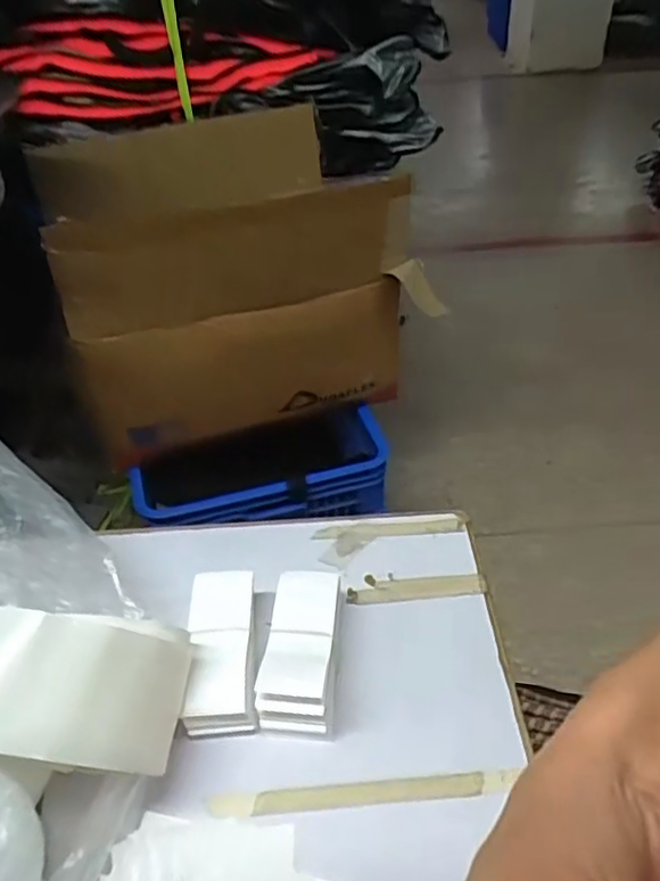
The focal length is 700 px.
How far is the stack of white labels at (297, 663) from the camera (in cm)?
34.3
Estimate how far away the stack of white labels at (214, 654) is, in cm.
34.3
